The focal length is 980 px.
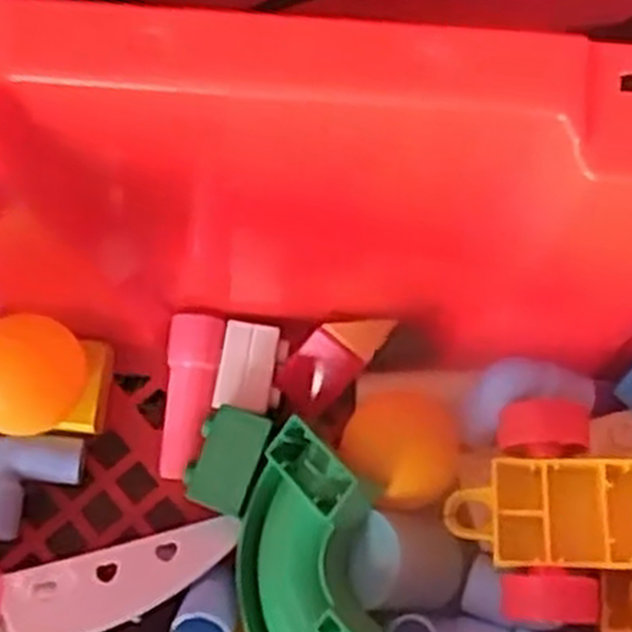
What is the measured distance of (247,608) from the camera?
0.297 meters

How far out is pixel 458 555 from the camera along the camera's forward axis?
1.004ft

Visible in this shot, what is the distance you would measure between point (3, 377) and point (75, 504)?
0.058m

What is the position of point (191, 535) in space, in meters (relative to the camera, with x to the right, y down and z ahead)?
(-0.039, 0.070, 0.316)

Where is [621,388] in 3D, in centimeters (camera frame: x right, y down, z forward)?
(10.1, 2.4, 32.1)

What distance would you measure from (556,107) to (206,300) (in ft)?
0.556

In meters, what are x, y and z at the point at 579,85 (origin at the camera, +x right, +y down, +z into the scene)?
(0.053, -0.046, 0.195)

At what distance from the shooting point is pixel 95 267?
1.086 feet

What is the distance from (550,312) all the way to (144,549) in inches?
5.81

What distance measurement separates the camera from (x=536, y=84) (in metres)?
0.196

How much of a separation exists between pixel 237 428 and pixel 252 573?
1.78 inches

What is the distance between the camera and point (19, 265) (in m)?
0.323

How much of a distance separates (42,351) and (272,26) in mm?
150

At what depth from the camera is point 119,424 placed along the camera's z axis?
1.118 ft

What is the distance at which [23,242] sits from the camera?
32.3cm

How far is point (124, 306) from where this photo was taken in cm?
33.3

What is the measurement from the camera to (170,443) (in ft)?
1.080

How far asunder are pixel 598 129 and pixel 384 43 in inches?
1.83
